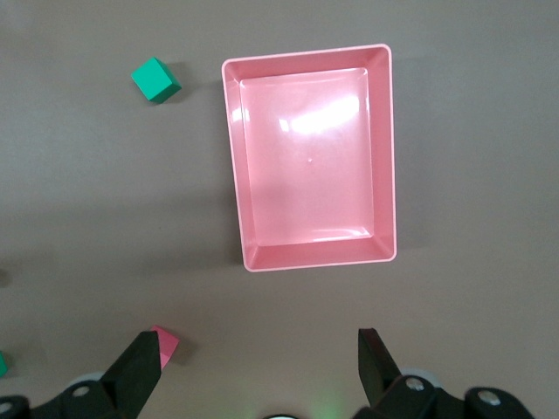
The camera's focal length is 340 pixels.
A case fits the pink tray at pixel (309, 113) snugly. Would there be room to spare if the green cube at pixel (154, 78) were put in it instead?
yes
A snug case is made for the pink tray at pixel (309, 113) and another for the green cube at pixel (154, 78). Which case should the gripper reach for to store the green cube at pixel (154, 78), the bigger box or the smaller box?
the smaller box
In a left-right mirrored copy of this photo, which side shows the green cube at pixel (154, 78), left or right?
right
